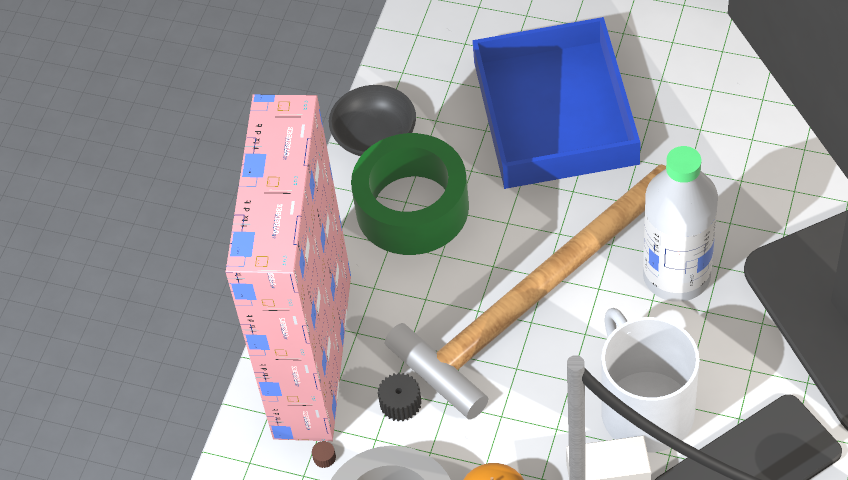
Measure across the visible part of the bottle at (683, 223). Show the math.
Real size: about 6.2 cm
Edge pixels: (645, 222), (715, 225)
Size in pixels = sqrt((715 - 645)^2 + (225 - 222)^2) = 70 px
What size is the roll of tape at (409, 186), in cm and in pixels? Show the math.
Real size: about 11.9 cm
Edge pixels: (402, 134), (419, 253)
Size in pixels = sqrt((419 - 402)^2 + (253 - 134)^2) = 120 px
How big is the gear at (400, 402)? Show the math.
Real size: about 4.3 cm
Edge pixels: (396, 374), (403, 420)
Size in pixels = sqrt((403 - 396)^2 + (420 - 374)^2) = 47 px
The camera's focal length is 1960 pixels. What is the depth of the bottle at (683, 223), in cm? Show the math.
Depth = focal length * real size / size in pixels = 1960 * 6.2 / 70 = 173.6 cm
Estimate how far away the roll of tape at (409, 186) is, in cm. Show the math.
Depth = focal length * real size / size in pixels = 1960 * 11.9 / 120 = 194.4 cm
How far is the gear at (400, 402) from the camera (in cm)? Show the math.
Depth = focal length * real size / size in pixels = 1960 * 4.3 / 47 = 179.3 cm
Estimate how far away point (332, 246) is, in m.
1.739
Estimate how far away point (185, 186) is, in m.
2.915
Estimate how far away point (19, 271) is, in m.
2.849
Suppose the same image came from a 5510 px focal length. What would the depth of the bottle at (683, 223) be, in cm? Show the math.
Depth = focal length * real size / size in pixels = 5510 * 6.2 / 70 = 488.0 cm
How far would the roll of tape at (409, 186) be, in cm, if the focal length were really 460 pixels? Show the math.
Depth = focal length * real size / size in pixels = 460 * 11.9 / 120 = 45.6 cm
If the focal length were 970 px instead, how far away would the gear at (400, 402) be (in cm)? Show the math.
Depth = focal length * real size / size in pixels = 970 * 4.3 / 47 = 88.7 cm
